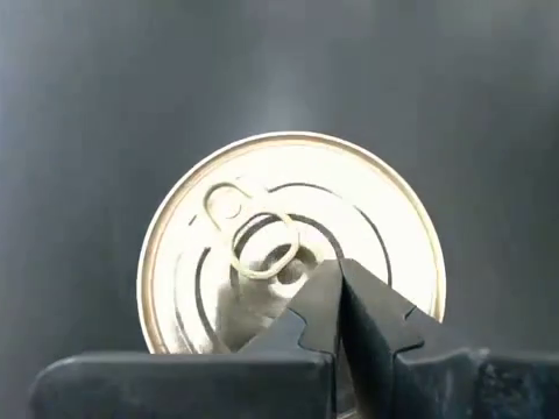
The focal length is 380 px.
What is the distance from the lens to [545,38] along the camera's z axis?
16.6 cm

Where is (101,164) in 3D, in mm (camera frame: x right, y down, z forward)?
(-69, -18, 153)

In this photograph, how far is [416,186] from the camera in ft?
0.501

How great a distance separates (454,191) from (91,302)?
14.9 centimetres

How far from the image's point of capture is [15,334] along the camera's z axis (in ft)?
0.462

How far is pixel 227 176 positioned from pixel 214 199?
0.034ft

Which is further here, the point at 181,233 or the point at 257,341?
the point at 181,233

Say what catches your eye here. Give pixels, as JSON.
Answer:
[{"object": "pull-tab ring", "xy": [261, 247]}]

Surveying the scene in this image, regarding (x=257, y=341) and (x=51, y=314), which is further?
(x=51, y=314)

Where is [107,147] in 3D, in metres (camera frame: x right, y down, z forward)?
(-0.068, -0.025, 0.154)

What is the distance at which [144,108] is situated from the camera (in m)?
0.158

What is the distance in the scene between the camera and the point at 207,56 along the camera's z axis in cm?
16.3

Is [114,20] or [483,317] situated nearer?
[483,317]

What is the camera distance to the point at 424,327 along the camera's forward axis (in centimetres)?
6.5

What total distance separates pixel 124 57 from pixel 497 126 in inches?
6.39

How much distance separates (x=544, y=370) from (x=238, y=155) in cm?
12.9

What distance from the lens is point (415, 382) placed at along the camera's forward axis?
51 mm

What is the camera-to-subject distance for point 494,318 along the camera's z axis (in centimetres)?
14.3
